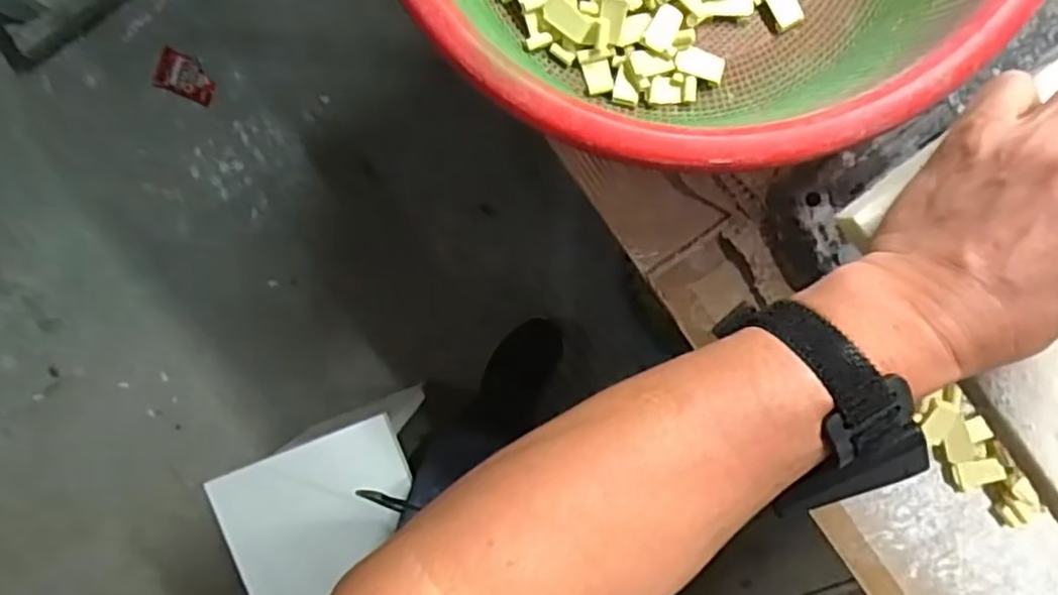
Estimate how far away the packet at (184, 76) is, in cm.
106.6
